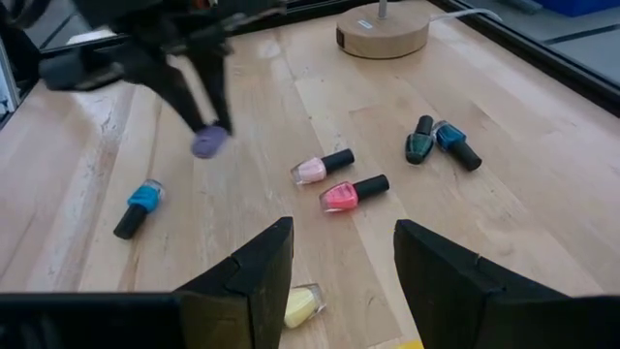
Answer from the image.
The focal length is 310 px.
- Suppose the frame gets spun around a half turn. Would the blue bottle at <450, 139> then be to the left or right of the nail polish bottle at <341, 199>?
- left
- Do you agree or disagree: the gripper isn't to the left of the blue bottle at <450, 139> in the wrist camera image.
- disagree
